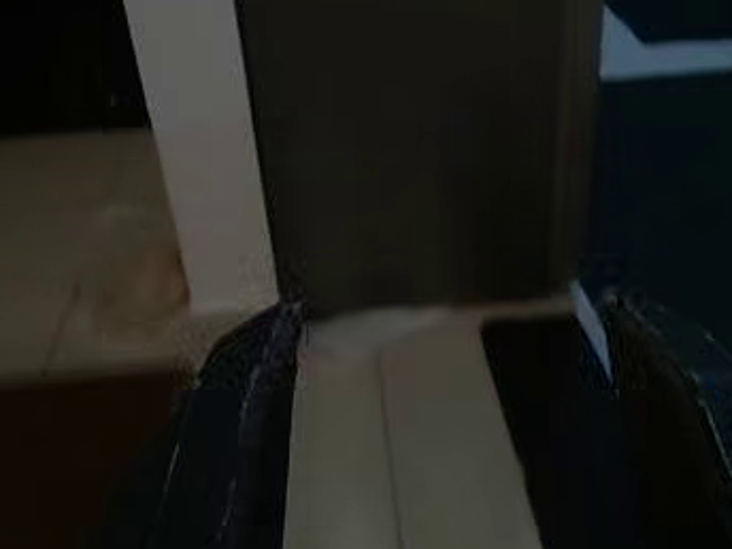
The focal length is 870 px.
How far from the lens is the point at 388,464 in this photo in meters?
1.12

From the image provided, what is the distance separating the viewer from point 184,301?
4.657ft

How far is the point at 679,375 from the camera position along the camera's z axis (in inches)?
3.41

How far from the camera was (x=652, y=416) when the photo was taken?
0.333ft

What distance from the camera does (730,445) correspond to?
0.07m

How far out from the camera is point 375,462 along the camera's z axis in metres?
1.13

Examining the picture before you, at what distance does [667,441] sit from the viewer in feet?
0.30
